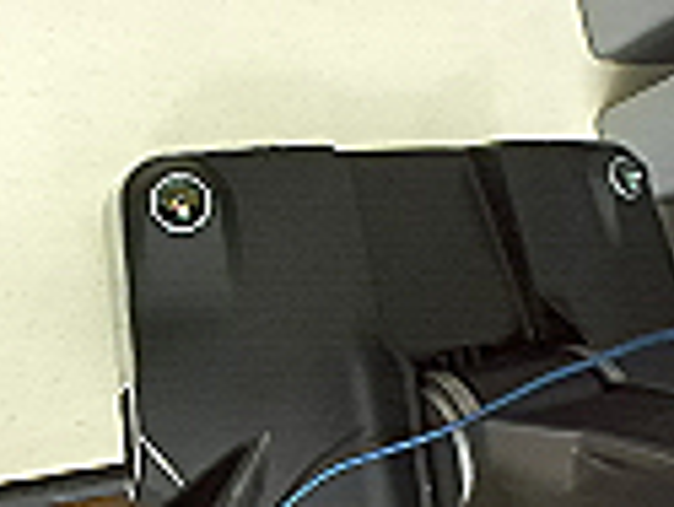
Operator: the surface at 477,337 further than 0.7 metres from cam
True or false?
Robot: False.
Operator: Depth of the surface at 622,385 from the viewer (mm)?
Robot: 411 millimetres.
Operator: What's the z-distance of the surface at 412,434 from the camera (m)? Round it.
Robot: 0.41 metres.
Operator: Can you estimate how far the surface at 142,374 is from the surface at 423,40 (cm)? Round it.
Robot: 78 centimetres.
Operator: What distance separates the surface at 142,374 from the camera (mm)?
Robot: 417 millimetres.
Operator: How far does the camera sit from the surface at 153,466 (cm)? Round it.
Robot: 40 centimetres.
